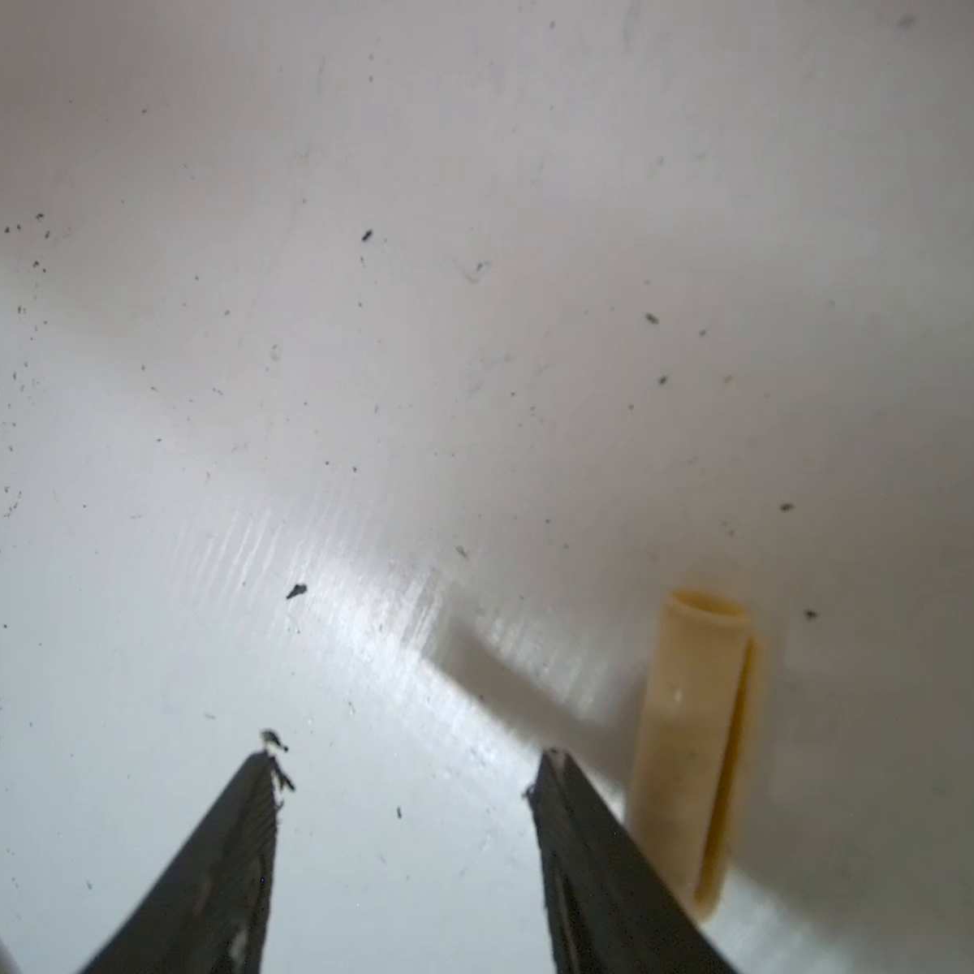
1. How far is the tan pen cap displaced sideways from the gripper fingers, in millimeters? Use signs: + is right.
50
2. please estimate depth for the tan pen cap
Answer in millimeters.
93
